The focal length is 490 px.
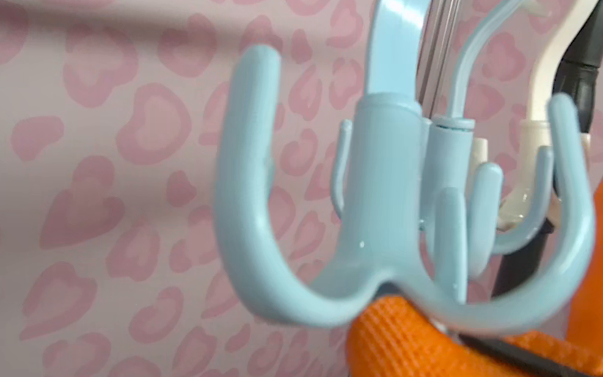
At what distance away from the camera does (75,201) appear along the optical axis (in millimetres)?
454

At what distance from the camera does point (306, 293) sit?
0.08 m

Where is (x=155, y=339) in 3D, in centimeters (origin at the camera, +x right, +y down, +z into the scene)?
(-14.6, 14.2, 56.0)

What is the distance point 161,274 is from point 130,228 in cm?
6.4

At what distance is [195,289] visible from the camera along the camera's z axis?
57.3 cm

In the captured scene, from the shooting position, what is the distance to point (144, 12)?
0.43 m

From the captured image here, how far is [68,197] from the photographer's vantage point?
449mm

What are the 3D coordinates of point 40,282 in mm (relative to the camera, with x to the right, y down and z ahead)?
(-214, 69, 460)

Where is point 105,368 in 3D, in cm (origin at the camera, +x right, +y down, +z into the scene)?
(-18.4, 15.8, 53.1)

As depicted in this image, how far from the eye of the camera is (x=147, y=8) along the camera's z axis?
1.421 ft

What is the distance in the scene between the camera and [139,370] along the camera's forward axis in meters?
0.56

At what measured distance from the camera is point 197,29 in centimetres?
46.8

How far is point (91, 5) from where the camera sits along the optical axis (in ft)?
1.33
